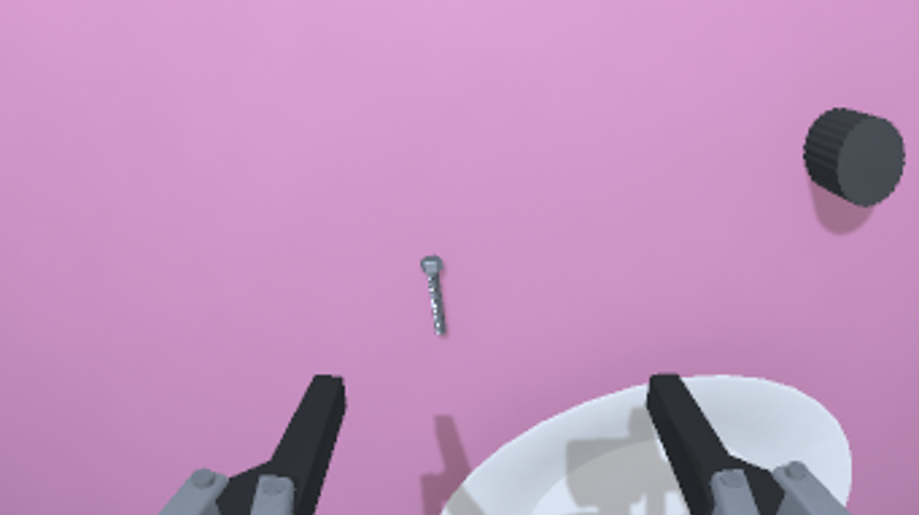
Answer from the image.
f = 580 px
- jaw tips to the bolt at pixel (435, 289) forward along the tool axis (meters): 0.096
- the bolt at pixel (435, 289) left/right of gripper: left
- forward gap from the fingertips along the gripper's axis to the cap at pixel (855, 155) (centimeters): 7.3
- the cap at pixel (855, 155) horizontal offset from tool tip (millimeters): 145 to the right
